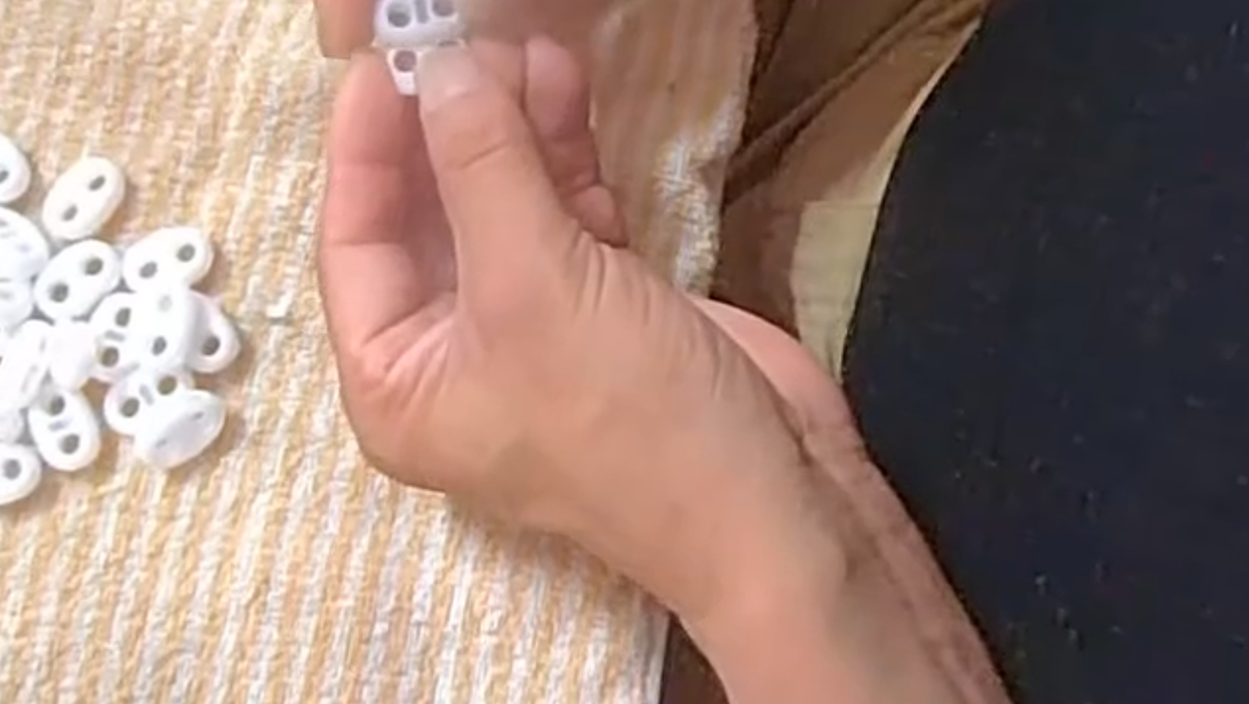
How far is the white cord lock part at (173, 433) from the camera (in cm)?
30.5
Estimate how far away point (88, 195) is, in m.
0.316
